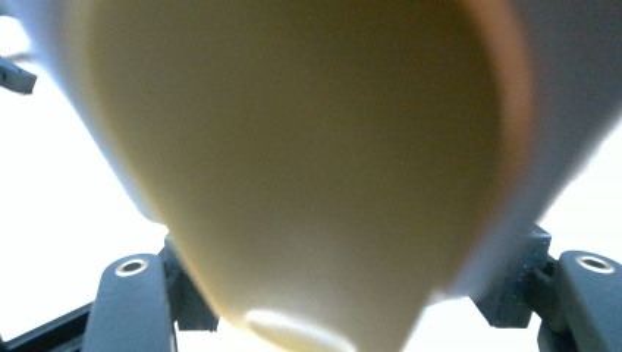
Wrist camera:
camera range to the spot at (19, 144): 24 cm
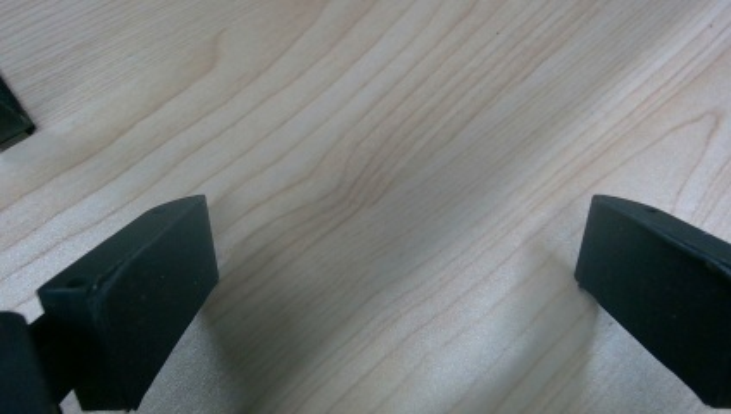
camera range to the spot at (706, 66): 16 cm
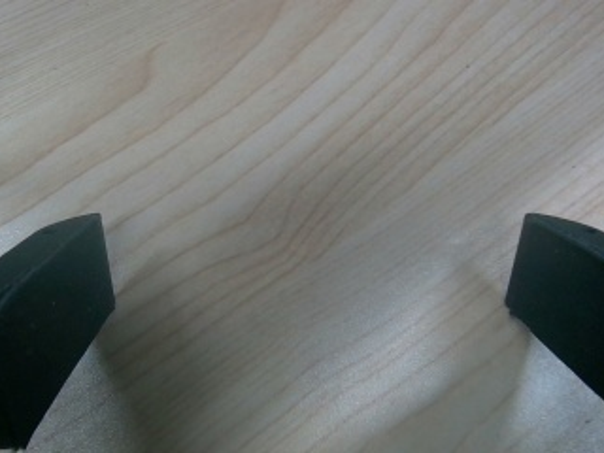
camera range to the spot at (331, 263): 13 cm
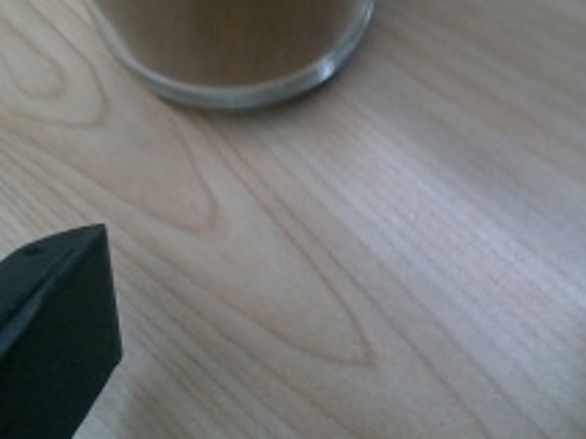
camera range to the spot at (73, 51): 18 cm
